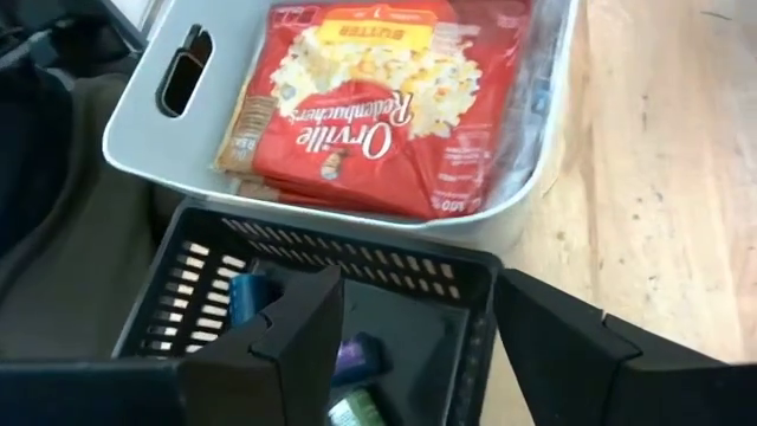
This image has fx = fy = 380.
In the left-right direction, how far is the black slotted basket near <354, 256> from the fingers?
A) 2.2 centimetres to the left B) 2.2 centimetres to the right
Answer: A
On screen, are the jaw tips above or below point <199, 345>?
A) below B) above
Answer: B
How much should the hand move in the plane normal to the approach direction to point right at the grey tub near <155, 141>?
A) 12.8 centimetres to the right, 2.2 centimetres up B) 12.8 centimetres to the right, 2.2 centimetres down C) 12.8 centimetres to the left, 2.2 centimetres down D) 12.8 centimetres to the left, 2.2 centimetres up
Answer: D
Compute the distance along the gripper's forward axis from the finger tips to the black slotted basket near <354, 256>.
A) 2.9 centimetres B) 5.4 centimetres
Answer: B
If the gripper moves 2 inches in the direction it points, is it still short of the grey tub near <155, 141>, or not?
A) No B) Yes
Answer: B
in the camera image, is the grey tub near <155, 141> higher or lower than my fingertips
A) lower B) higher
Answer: B
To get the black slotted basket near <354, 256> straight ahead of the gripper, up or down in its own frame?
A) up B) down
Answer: B
